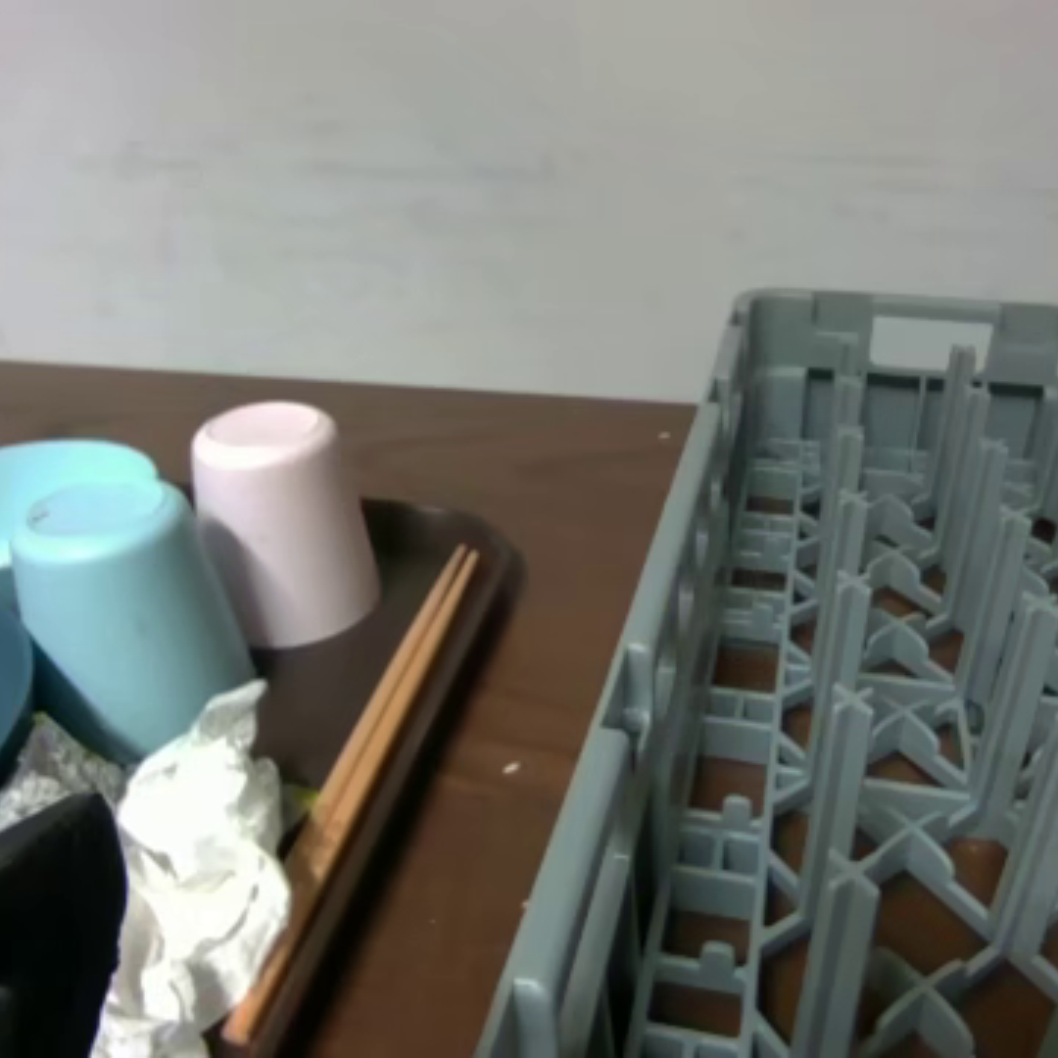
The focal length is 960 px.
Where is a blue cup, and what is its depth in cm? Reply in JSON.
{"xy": [124, 601], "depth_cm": 30.4}
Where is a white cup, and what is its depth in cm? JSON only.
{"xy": [274, 495], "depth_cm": 35.7}
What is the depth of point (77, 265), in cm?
64.3
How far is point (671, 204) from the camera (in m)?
0.56
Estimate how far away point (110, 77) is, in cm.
57.6
